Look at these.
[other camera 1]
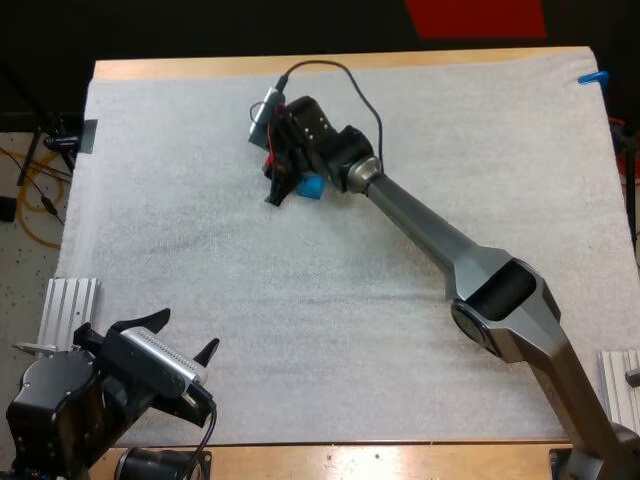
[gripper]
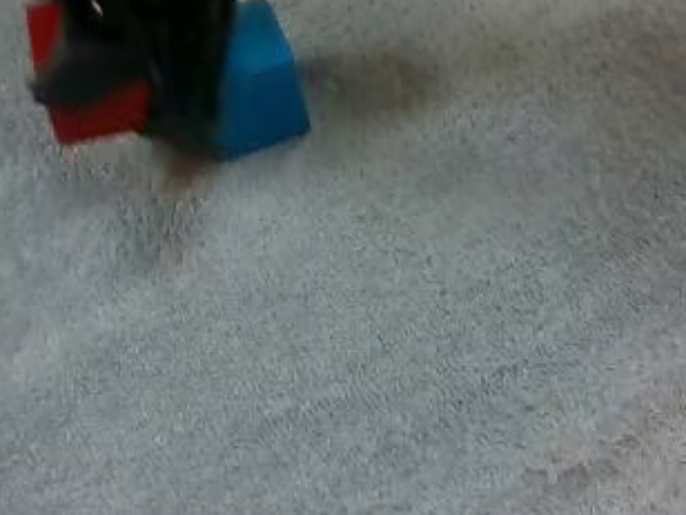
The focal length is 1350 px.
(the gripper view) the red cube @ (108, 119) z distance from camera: 481 mm
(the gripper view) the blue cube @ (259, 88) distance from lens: 512 mm
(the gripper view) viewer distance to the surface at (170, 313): 495 mm
